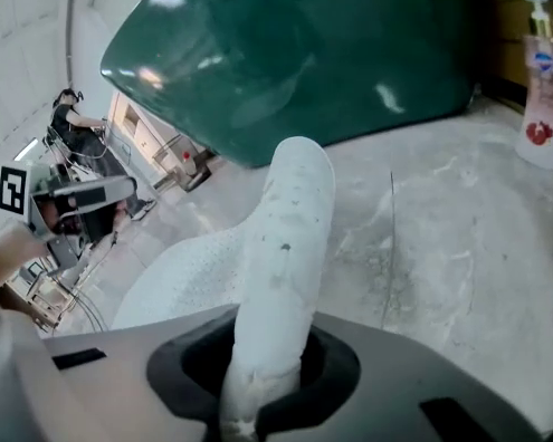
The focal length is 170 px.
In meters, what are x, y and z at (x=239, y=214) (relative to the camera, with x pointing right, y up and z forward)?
(-0.086, 0.014, 0.388)

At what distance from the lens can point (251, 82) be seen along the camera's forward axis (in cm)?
30.4

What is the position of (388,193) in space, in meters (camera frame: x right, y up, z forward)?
(0.164, 0.039, 0.224)

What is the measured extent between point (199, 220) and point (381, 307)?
491 millimetres

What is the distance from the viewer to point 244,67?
0.911ft

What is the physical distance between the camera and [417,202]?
18.9 cm

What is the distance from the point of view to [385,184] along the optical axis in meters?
0.24

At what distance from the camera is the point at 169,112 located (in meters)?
0.39

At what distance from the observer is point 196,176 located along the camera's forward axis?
2.735 ft

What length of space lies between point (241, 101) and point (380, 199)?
14.34 inches

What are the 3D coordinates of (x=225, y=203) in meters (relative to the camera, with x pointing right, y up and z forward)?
(-0.150, 0.051, 0.478)

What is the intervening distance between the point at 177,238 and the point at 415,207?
1.879ft

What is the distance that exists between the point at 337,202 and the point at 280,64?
298 millimetres

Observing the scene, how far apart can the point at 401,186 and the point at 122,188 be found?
380mm

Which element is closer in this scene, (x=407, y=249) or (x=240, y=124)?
(x=407, y=249)

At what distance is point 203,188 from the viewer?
28.99 inches

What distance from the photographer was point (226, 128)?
422 millimetres

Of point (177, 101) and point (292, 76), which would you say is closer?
point (292, 76)

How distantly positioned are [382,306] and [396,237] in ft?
0.27

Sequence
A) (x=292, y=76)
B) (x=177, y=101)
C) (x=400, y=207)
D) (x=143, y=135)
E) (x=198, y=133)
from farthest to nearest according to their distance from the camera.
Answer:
(x=143, y=135)
(x=198, y=133)
(x=177, y=101)
(x=292, y=76)
(x=400, y=207)

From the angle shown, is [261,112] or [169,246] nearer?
[261,112]

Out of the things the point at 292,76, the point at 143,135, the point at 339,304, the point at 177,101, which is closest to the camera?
the point at 339,304

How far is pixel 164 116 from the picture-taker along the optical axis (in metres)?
0.41
